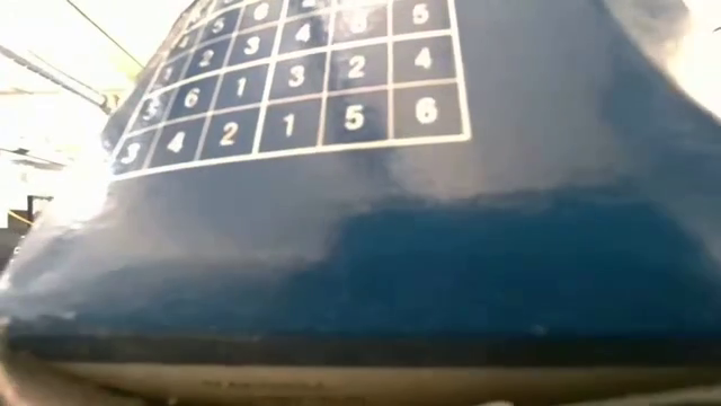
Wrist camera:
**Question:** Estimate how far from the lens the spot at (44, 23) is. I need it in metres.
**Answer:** 2.619 metres.

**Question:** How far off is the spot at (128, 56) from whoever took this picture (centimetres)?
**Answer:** 311.2 centimetres.

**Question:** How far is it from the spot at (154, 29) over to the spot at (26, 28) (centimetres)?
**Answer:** 82.9 centimetres.

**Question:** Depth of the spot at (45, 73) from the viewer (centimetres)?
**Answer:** 296.9 centimetres.

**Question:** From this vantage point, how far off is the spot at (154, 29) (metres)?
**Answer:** 2.907 metres.

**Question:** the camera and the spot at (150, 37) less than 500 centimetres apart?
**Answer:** Yes.

